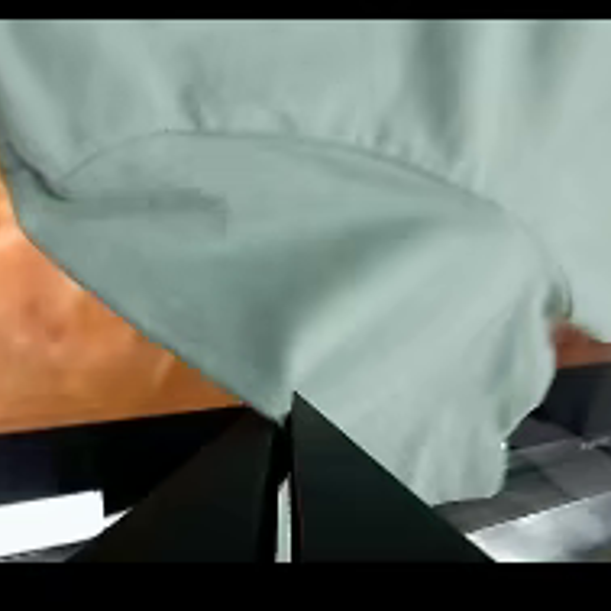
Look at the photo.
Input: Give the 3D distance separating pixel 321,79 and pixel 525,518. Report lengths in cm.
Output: Roughly 27.7 cm
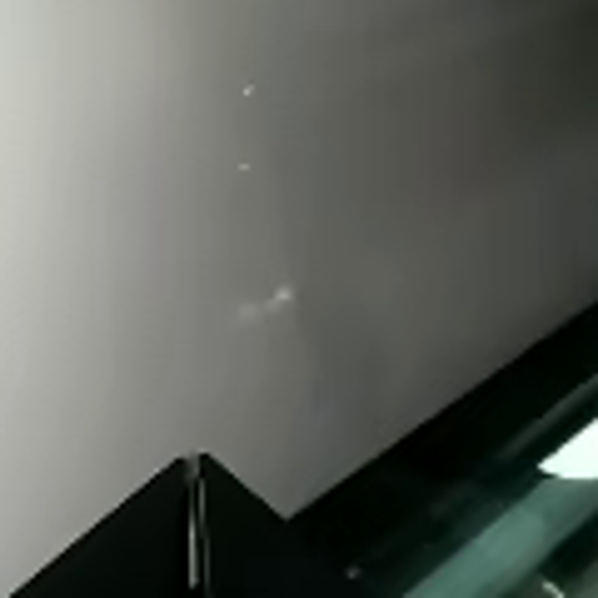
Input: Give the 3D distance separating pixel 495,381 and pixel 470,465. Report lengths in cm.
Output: Roughly 4.9 cm
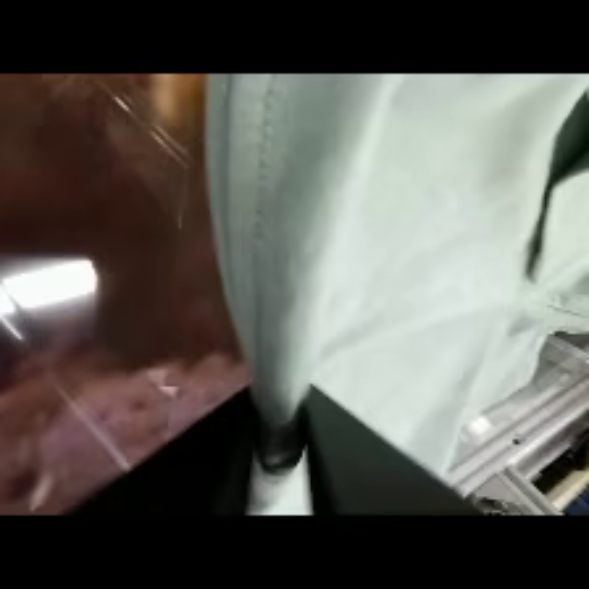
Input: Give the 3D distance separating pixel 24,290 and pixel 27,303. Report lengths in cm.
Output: Roughly 0.3 cm
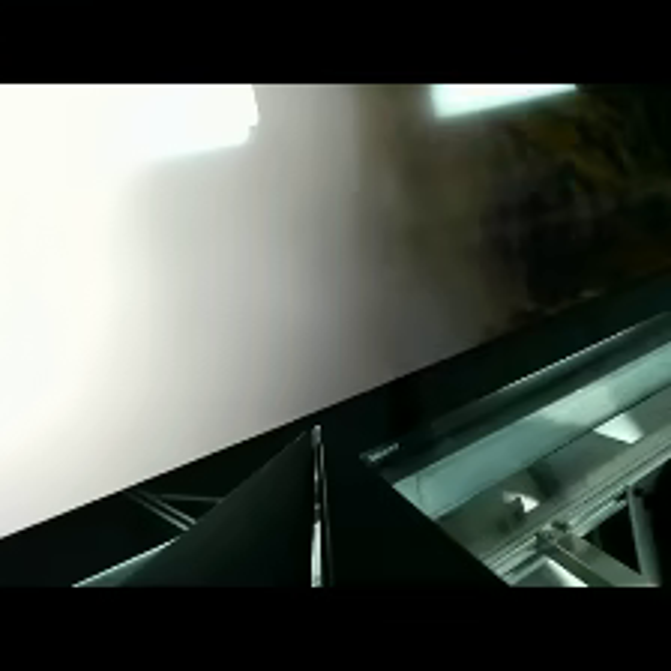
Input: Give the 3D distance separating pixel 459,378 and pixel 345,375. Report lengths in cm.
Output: Roughly 11.9 cm
